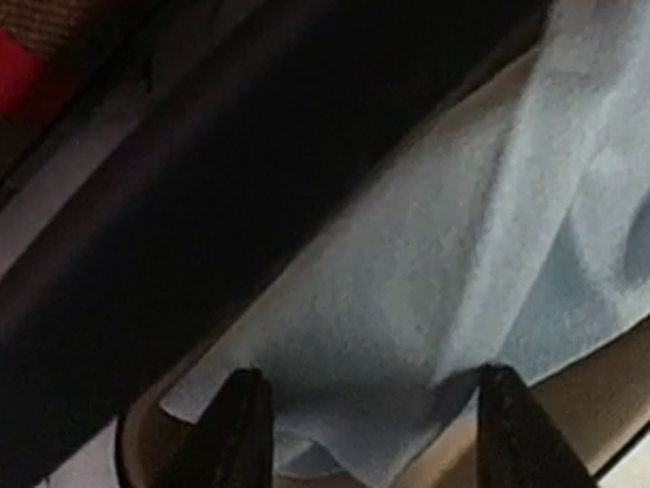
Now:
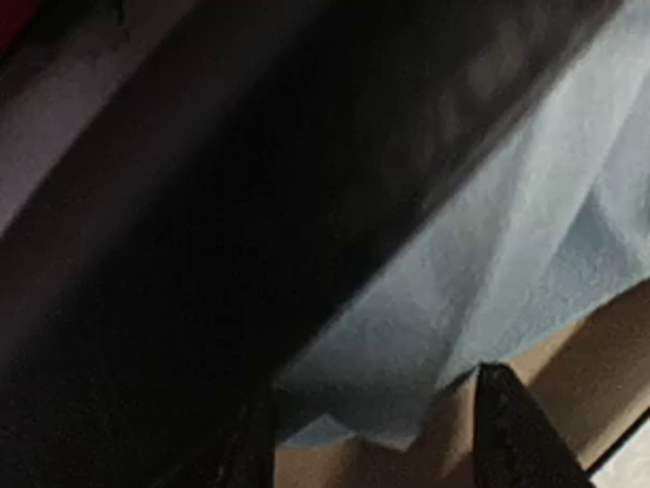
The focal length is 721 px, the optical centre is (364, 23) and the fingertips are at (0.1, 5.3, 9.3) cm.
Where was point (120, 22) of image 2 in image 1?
[148, 90]
